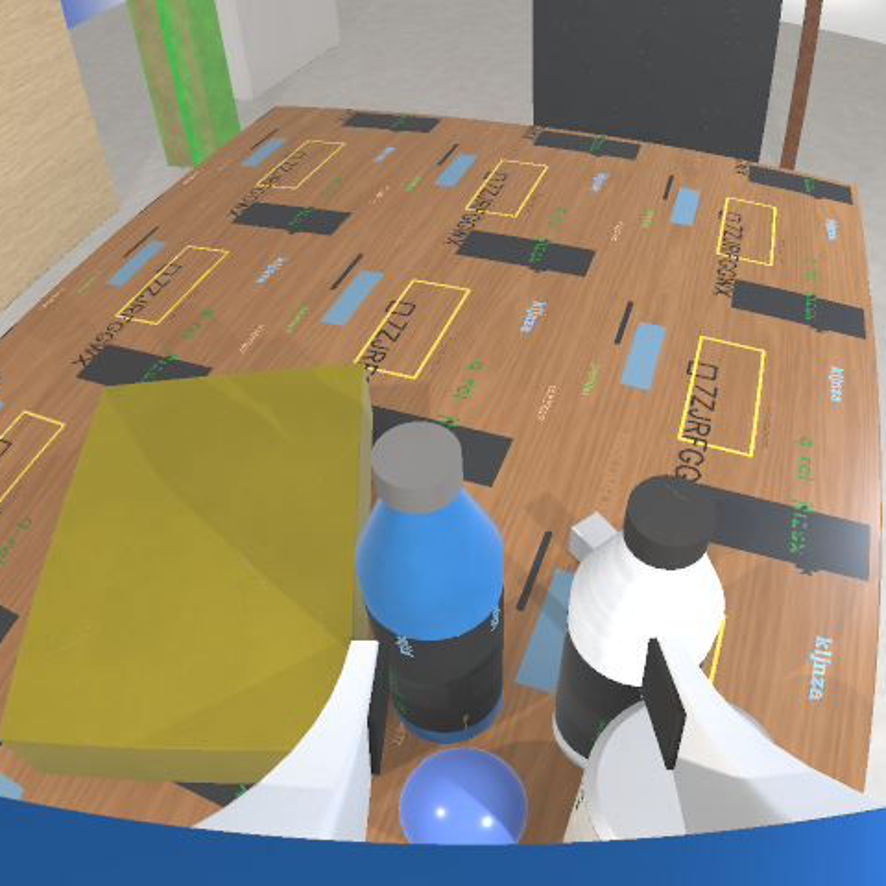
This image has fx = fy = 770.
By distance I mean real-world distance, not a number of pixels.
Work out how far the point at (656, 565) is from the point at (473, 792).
5.1 inches.
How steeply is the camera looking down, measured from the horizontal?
46°.
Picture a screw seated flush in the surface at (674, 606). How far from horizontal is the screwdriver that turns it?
26°.
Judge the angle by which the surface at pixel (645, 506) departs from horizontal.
0°.
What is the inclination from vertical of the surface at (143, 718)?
90°.
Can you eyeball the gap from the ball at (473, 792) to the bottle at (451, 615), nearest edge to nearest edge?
0.6 inches.
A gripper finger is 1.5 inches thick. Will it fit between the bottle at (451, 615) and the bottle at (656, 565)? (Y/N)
N.
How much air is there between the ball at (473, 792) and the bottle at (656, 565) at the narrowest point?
1.3 inches.
